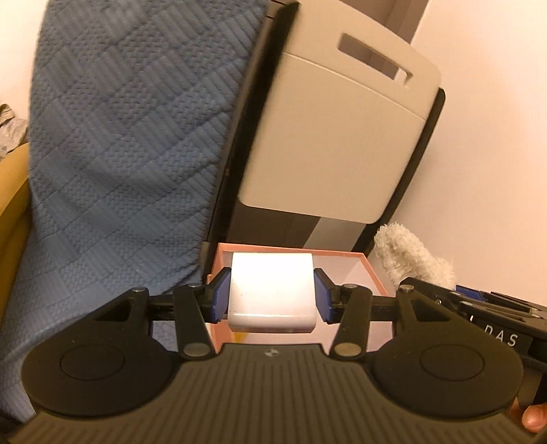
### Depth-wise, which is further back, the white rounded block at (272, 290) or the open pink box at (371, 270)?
the open pink box

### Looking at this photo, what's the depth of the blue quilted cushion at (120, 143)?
30.9 centimetres

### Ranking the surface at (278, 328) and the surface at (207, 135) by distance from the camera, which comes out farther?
the surface at (207, 135)

